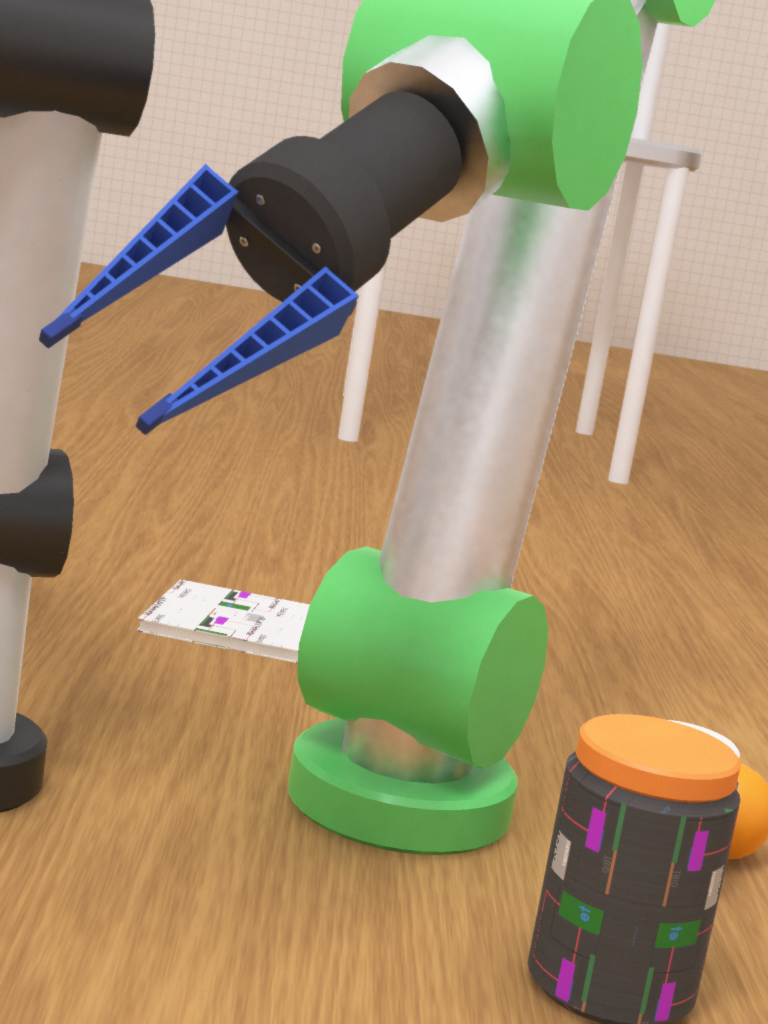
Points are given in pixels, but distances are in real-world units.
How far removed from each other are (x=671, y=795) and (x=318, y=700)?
291 mm

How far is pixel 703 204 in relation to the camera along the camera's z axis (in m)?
3.983

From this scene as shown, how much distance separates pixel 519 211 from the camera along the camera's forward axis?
97.9cm

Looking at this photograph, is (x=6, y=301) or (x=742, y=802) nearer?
(x=6, y=301)

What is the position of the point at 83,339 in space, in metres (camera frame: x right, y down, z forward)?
(-0.507, -0.291, 2.784)

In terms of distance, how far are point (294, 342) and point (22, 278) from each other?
217mm

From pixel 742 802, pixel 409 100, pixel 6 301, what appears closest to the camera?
pixel 409 100

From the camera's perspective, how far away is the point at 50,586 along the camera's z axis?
1.395 meters

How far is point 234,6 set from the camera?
3874 mm

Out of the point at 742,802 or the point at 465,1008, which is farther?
the point at 742,802

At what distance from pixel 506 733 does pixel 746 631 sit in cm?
65.5

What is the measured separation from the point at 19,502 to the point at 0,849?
19.2 centimetres

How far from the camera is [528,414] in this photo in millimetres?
989

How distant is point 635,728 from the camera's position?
850 millimetres

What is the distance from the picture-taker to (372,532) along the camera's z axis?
176.8 cm

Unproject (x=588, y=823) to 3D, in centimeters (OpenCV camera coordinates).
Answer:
(10.1, 15.4, 81.3)

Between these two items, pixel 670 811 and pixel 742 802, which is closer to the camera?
pixel 670 811

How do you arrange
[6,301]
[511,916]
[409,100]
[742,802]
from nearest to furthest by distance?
[409,100] < [6,301] < [511,916] < [742,802]

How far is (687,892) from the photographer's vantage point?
809 millimetres

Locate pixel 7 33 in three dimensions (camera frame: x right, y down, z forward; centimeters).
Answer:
(-18.2, -23.2, 79.8)

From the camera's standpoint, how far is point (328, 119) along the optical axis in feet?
12.904

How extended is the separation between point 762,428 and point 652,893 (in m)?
2.339

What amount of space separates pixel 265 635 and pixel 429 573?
36.1 cm
